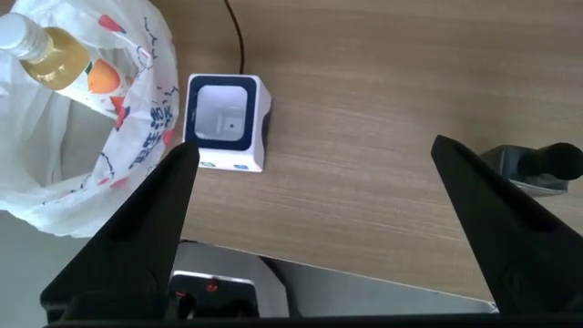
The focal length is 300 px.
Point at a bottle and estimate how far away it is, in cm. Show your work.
Pixel: (67, 66)
Opposite edges: (48, 87), (73, 37)
Apparent size = √((73 − 48)² + (87 − 37)²) = 56 px
Real size ≈ 6.2 cm
Depth = focal length × real size ÷ apparent size = 300 × 6.2 ÷ 56 = 33.2 cm
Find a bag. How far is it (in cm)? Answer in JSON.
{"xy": [106, 27], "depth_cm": 34.6}
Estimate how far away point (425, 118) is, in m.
0.395
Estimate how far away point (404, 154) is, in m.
0.389
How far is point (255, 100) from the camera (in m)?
0.361
